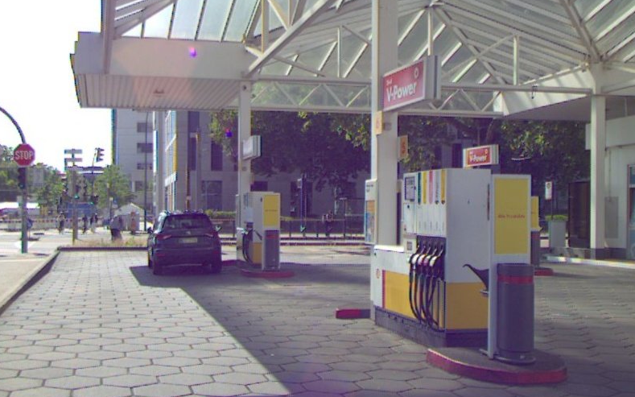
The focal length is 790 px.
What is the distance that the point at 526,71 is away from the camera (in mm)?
28075

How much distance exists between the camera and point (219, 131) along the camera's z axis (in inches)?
2828

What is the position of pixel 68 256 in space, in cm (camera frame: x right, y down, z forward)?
(-727, 162, 2255)

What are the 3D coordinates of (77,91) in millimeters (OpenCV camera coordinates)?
(-7801, -3326, 25291)

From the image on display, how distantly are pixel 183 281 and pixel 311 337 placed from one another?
6.26m

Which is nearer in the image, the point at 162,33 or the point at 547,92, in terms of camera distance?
the point at 162,33

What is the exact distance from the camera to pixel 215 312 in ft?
34.4

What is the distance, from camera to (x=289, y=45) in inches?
1009

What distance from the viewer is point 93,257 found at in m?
22.4

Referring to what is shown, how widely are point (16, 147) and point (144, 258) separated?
12.7 m

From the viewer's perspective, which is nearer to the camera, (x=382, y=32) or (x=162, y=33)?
(x=382, y=32)

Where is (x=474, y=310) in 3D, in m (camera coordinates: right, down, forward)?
(1.70, 1.17, 8.76)

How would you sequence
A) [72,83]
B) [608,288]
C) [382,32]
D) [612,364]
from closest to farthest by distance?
1. [612,364]
2. [382,32]
3. [608,288]
4. [72,83]

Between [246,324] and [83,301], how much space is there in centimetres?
307

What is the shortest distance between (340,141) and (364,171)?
66.8 metres

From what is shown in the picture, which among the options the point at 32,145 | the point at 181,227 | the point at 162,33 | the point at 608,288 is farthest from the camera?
the point at 32,145

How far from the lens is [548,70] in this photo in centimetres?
2668

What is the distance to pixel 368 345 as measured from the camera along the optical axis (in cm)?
838

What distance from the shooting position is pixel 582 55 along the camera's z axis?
24.9 meters

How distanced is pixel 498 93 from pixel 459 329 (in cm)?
2235

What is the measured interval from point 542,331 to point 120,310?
5369 mm

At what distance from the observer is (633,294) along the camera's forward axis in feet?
44.2

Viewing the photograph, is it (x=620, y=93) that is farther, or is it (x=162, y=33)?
(x=620, y=93)
